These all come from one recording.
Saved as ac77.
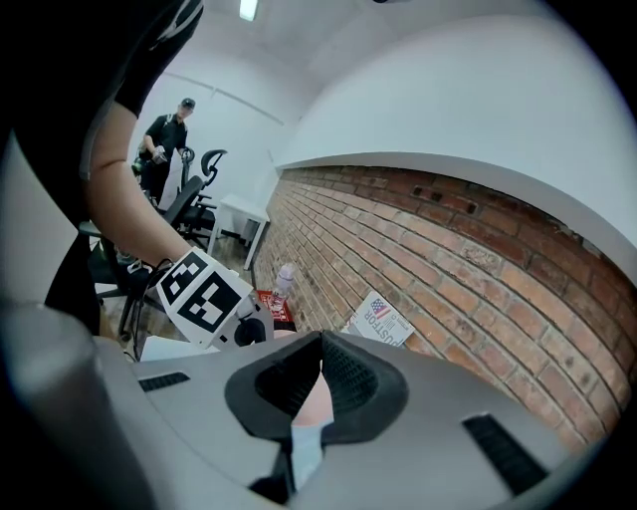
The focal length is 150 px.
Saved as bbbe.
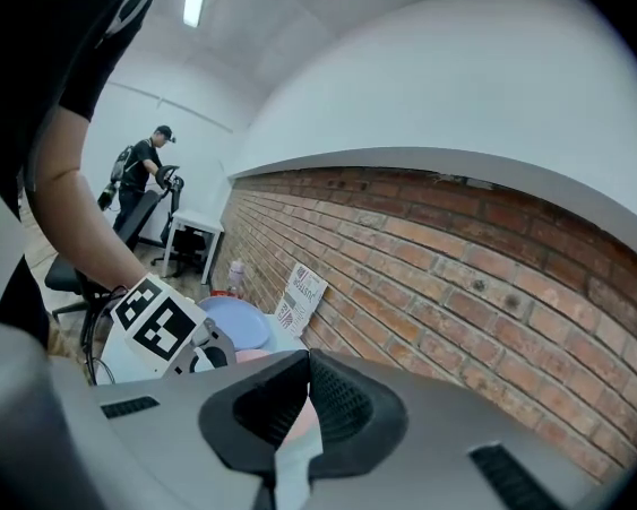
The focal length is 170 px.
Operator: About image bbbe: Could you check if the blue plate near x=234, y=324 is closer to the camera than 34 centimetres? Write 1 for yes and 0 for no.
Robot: 0
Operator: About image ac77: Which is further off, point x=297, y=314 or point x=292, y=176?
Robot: Point x=292, y=176.
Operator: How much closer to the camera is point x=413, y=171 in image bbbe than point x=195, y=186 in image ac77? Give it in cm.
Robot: 21.6 centimetres.
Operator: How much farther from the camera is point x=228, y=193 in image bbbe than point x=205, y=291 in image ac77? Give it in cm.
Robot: 263.6 centimetres.
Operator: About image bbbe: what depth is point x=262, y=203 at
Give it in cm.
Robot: 146.4 centimetres.
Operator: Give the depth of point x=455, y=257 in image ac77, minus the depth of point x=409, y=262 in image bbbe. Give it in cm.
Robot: -12.2 centimetres.
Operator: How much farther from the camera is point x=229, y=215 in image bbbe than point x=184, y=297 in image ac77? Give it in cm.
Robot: 213.1 centimetres.
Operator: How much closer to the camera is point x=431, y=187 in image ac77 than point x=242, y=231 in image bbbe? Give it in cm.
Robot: 117.1 centimetres.
